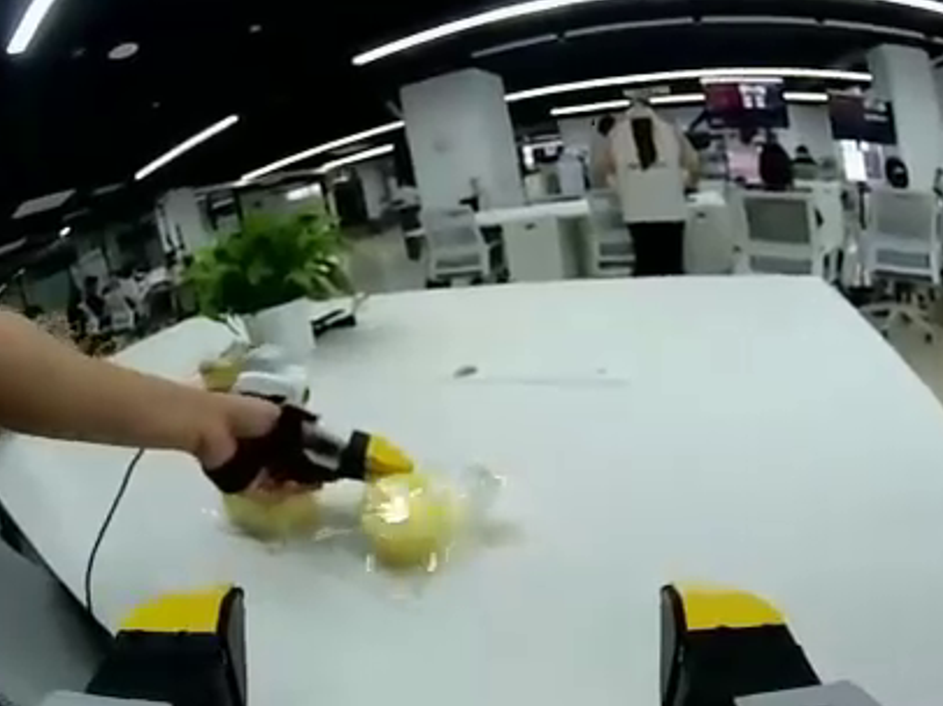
1. If someone viewed this photo upside down, would the round yellow block at (412, 514) look lower than the potted plant at (256, 279) to them?
no
2. Tapping the potted plant at (256, 279) on its right side as the camera sees it: will that move the potted plant at (256, 279) away from the round yellow block at (412, 514)?
yes
3. Of the round yellow block at (412, 514) and the potted plant at (256, 279), how many sit further right in the photo than the potted plant at (256, 279): one or none?
one
4. Suppose someone stood far beyond both objects, looking straight back toward the camera. Which would be farther from them, the potted plant at (256, 279) or the round yellow block at (412, 514)?
the round yellow block
5. Advising a photographer using on-camera flash on two matching objects: which risks being overexposed, the potted plant at (256, 279) or the round yellow block at (412, 514)?
the round yellow block
